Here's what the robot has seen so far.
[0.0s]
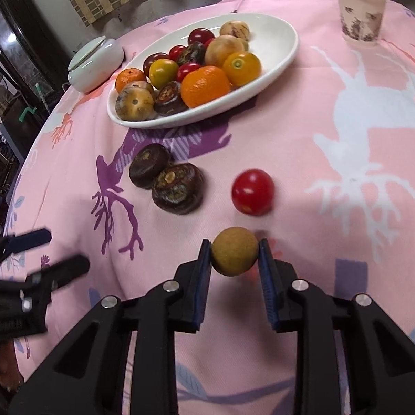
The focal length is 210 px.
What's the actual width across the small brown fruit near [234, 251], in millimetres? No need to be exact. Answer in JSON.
{"result_mm": 26}

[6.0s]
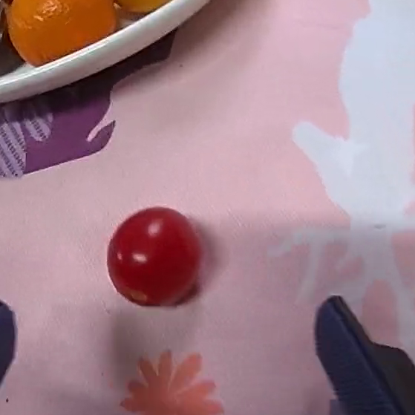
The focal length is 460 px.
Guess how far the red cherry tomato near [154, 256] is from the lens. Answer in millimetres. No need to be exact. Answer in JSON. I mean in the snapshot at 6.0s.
{"result_mm": 136}

